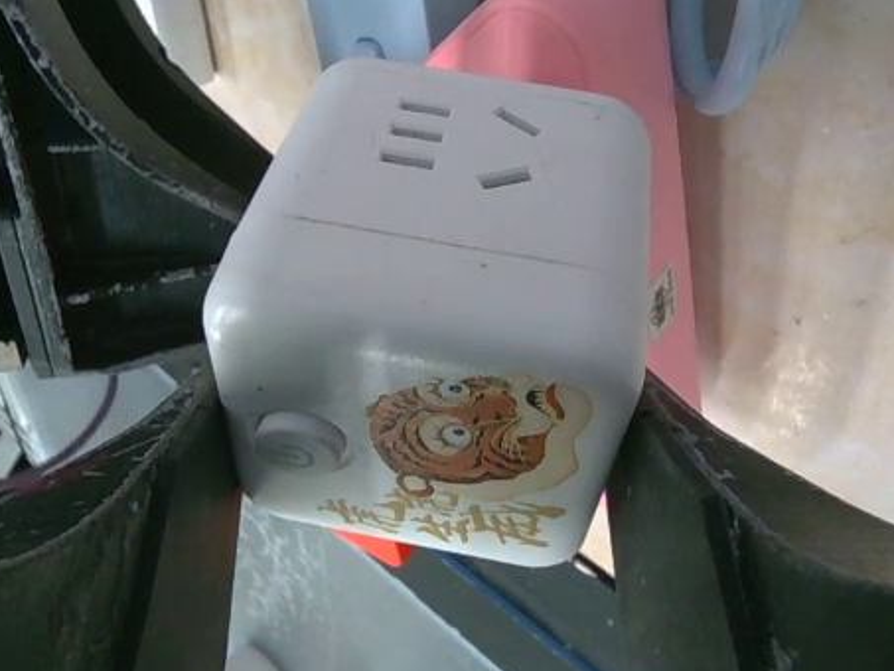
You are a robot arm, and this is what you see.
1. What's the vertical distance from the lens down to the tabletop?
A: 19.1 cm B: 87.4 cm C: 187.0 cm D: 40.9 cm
A: 19.1 cm
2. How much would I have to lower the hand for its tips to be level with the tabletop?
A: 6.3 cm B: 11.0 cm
B: 11.0 cm
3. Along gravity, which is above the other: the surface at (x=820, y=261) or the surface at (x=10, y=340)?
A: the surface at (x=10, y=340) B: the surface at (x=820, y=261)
A: the surface at (x=10, y=340)
